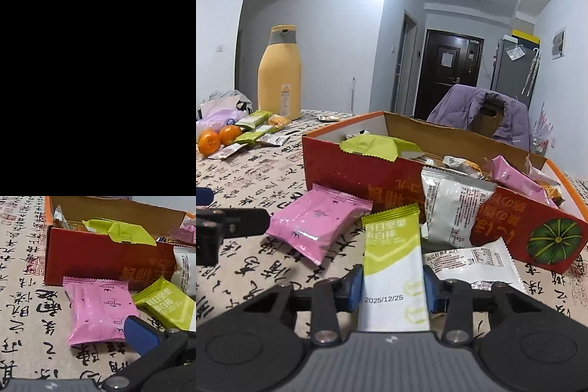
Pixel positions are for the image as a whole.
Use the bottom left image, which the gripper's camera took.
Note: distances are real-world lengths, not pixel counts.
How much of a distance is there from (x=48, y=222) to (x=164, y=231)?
1.153 feet

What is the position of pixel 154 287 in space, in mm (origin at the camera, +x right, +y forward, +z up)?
(66, 255, 6)

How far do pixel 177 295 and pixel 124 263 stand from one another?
0.071 meters

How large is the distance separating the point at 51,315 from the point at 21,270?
0.280ft

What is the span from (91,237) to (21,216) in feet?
0.903

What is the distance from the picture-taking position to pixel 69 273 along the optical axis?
24.9 cm

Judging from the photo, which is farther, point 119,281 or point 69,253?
point 119,281

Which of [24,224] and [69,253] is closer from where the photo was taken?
[69,253]

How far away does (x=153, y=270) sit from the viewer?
0.270 metres

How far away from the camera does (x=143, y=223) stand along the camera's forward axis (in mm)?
474

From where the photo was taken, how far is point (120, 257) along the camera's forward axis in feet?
0.812

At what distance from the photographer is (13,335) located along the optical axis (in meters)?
0.183

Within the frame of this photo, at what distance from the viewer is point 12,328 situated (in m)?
0.189

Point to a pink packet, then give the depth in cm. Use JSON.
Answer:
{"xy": [100, 311], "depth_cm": 20.4}

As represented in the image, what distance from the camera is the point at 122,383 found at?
0.066 m

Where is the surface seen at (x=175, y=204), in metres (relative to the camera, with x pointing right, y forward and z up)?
(0.565, 1.433, 0.592)

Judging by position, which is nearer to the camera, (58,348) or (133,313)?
(58,348)

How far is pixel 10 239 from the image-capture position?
32.9 centimetres
